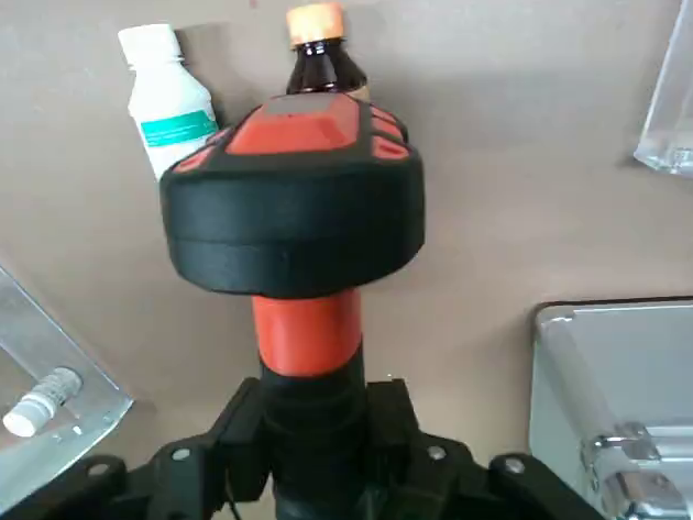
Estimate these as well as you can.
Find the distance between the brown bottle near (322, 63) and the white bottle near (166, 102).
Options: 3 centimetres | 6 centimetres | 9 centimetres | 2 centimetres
9 centimetres
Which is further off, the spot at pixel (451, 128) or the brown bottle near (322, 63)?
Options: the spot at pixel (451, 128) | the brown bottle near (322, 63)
the spot at pixel (451, 128)
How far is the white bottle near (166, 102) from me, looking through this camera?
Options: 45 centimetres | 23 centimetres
23 centimetres
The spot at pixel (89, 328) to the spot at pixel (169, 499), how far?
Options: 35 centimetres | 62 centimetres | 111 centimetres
35 centimetres
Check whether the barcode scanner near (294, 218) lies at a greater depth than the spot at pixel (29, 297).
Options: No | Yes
No
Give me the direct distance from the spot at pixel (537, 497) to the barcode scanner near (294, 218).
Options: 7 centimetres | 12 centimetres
7 centimetres
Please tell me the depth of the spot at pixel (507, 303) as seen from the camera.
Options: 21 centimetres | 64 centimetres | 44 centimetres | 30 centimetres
30 centimetres
